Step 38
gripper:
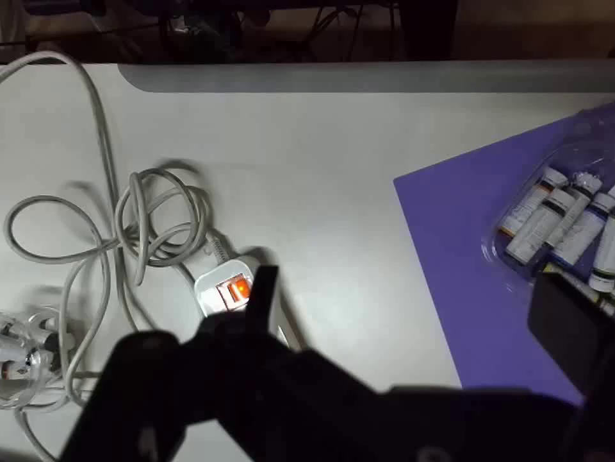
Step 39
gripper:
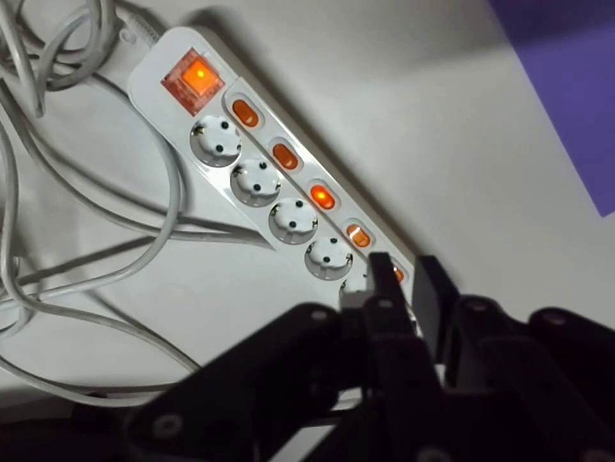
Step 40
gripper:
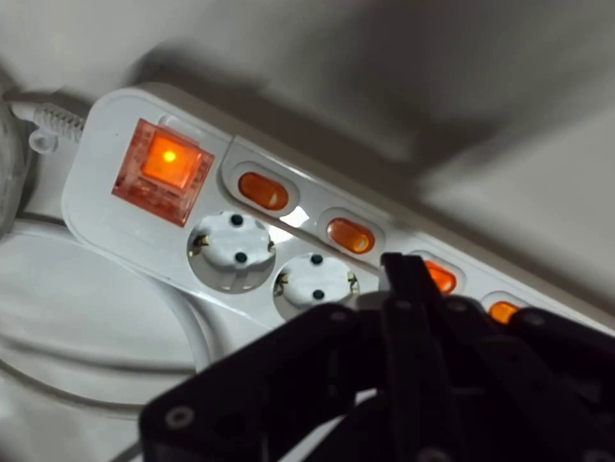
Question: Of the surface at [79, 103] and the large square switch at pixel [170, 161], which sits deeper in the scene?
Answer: the surface at [79, 103]

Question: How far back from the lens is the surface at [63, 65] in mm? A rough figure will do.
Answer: 219 mm

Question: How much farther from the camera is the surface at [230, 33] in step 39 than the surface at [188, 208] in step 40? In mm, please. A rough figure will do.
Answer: 154 mm

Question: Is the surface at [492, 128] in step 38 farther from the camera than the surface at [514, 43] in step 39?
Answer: yes

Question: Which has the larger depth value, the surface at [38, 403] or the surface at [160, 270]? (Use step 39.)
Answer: the surface at [38, 403]

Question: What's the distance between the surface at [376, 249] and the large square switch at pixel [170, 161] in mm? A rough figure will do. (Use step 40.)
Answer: 94 mm

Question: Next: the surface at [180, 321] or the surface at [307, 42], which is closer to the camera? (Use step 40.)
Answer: the surface at [307, 42]

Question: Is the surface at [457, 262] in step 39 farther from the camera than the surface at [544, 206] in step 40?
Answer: yes

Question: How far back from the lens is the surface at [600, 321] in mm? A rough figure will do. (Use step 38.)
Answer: 125 mm

